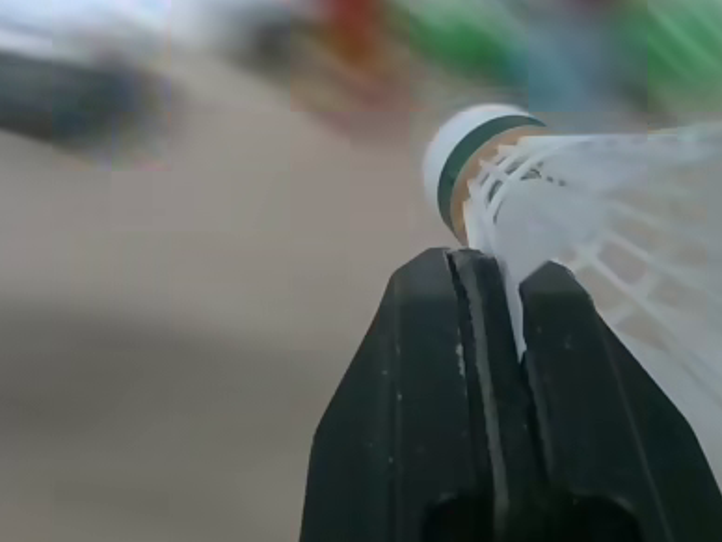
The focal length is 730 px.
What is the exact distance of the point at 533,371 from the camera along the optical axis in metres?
0.066

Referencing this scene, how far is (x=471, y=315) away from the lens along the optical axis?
0.245ft

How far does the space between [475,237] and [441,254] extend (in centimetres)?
1.6

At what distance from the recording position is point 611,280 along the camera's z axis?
0.430ft

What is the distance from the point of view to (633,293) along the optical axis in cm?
13.6

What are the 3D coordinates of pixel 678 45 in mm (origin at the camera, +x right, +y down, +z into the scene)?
(196, -139, 422)

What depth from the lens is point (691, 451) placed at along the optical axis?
6.2cm

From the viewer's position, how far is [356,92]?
423 millimetres

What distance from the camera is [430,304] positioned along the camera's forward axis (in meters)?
0.075

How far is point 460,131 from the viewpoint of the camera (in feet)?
0.374

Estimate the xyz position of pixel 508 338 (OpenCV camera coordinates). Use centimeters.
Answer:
(1.5, 0.7, 7.2)

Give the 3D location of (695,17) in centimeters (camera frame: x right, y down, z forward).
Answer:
(20.5, -15.5, 41.6)

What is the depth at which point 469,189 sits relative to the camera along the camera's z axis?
106 mm
